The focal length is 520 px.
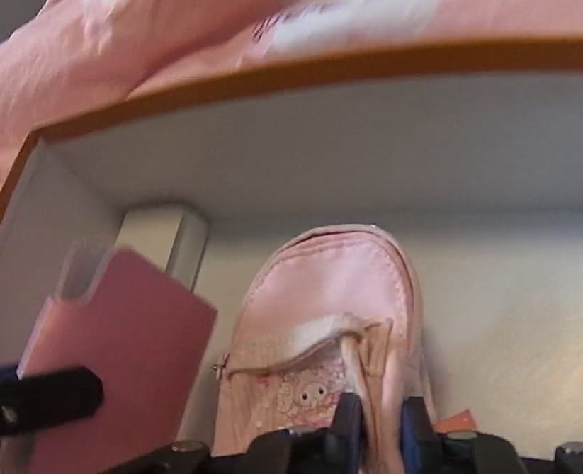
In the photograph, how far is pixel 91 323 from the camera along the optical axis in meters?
0.19

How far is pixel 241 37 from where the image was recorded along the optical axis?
0.39m

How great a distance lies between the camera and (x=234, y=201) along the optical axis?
0.995ft

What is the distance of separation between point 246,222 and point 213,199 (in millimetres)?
26

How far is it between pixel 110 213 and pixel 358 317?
0.23 metres

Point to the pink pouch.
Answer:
(332, 317)

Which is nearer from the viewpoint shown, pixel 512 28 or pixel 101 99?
pixel 512 28

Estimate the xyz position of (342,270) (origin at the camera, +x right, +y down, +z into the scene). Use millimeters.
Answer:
(17, 11, 179)

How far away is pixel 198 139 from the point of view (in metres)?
0.26

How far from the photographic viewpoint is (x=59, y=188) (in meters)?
0.29

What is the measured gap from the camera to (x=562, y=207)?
9.43 inches

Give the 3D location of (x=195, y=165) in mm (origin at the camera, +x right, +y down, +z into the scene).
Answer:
(-51, -38, 279)

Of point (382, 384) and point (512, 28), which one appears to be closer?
point (382, 384)

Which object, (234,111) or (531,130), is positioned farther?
(234,111)

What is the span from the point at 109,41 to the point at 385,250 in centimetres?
33.0

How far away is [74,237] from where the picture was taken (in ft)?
1.00

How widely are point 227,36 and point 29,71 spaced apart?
187 mm

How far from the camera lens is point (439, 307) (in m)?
0.25
